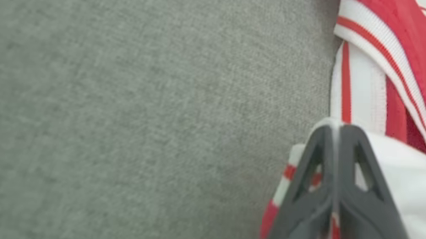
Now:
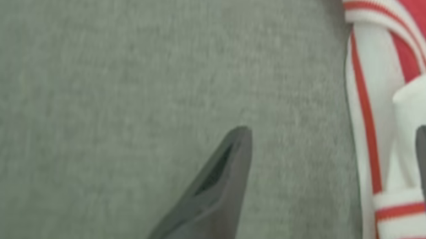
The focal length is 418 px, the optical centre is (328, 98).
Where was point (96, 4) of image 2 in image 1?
out of view
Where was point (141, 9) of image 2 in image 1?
out of view
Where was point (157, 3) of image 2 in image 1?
out of view
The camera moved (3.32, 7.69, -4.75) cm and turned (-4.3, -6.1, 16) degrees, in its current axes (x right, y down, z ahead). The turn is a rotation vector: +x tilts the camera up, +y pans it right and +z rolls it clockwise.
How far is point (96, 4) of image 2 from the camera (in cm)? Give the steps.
In image 1: out of view, so can't triangulate
Depth ≈ 12.7 cm
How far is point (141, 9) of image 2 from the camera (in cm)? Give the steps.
In image 1: out of view, so can't triangulate
Depth ≈ 13.3 cm
